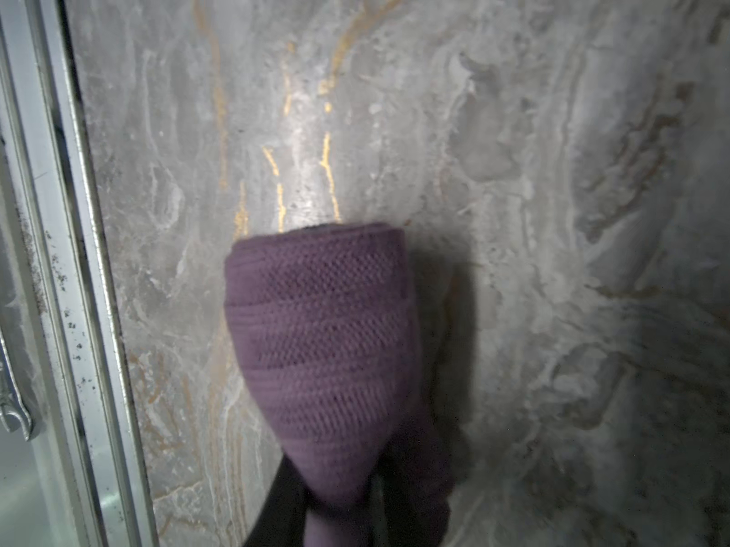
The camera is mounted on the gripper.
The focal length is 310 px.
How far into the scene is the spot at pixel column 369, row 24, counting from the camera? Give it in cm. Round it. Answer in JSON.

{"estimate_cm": 10}

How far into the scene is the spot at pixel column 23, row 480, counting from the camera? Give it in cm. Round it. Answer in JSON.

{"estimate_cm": 18}

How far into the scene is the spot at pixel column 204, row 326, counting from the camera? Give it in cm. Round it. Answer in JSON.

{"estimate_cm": 13}

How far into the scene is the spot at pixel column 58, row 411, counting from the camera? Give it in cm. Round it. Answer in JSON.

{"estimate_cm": 16}

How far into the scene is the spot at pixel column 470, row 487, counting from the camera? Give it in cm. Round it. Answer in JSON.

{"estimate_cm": 12}

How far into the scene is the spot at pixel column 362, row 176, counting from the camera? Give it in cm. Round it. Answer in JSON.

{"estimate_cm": 11}

